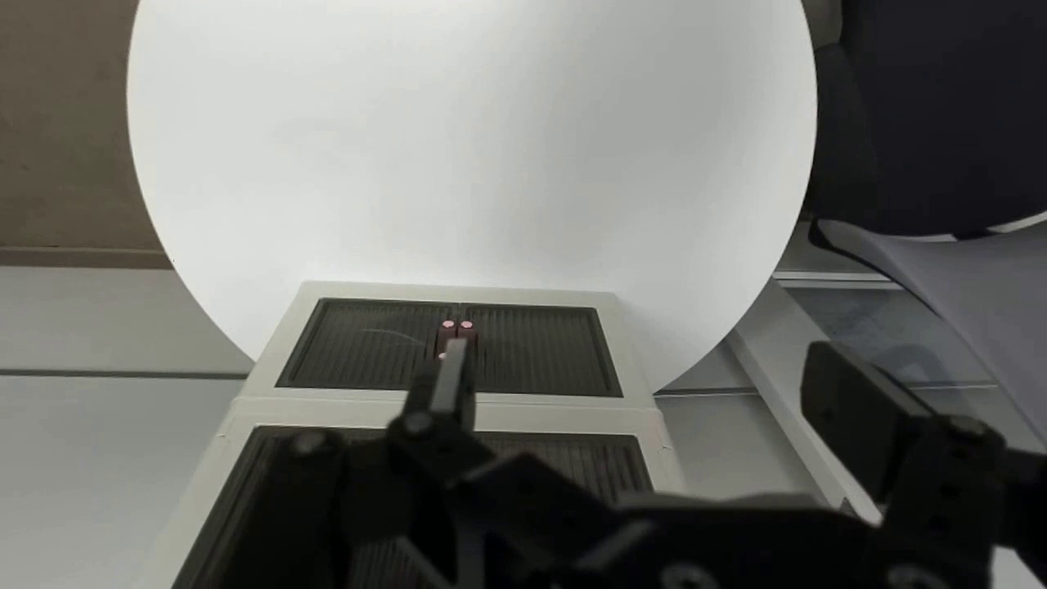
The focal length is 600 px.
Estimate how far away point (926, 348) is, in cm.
142.4
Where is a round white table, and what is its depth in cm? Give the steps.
Location: (475, 163)
Opposite edges: (142, 194), (802, 194)
Apparent size = 802 - 142 = 660 px
True size: about 90.7 cm
Depth = focal length * true size / apparent size = 600 * 90.7 / 660 = 82.5 cm
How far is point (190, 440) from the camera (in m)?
1.003
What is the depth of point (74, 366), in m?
1.160
